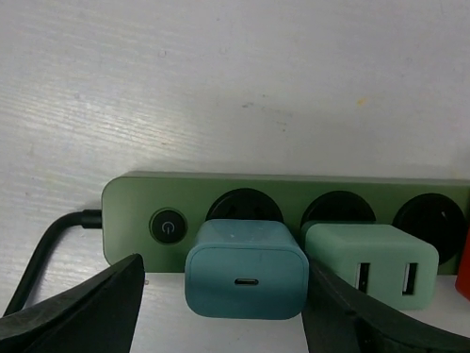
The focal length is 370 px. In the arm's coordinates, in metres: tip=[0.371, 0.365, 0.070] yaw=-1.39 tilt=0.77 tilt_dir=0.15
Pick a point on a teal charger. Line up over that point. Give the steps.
Teal charger: pixel (246, 263)
Spot straight below the gripper: (219, 264)
Error right in the image ≈ 0.009 m
Error up in the image ≈ 0.006 m
Image right, in the arm's axes = (cos(yaw), sin(yaw)) = (cos(-1.39), sin(-1.39)) = (0.180, -0.984)
Image up, in the arm's axes = (-sin(yaw), cos(yaw)) = (0.984, 0.180)
Move = error right × image right + error up × image up = 0.009 × (0.180, -0.984) + 0.006 × (0.984, 0.180) = (0.008, -0.008) m
Goal = tip + move = (0.371, 0.365) + (0.008, -0.008) = (0.379, 0.357) m
Length of the move = √(0.008² + (-0.008)²) = 0.011 m
Lined up already (within 0.02 m)? 0.011 < 0.02, so yes
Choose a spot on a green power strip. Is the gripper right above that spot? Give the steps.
Green power strip: pixel (291, 194)
Spot straight below the gripper: (219, 264)
Error right in the image ≈ 0.031 m
Error up in the image ≈ 0.027 m
Image right, in the arm's axes = (cos(yaw), sin(yaw)) = (cos(-1.39), sin(-1.39)) = (0.180, -0.984)
Image up, in the arm's axes = (-sin(yaw), cos(yaw)) = (0.984, 0.180)
Move = error right × image right + error up × image up = 0.031 × (0.180, -0.984) + 0.027 × (0.984, 0.180) = (0.032, -0.026) m
Goal = tip + move = (0.371, 0.365) + (0.032, -0.026) = (0.403, 0.339) m
Length of the move = √(0.032² + (-0.026)²) = 0.041 m
Lined up (within 0.02 m)? 0.041 ≥ 0.02, so no
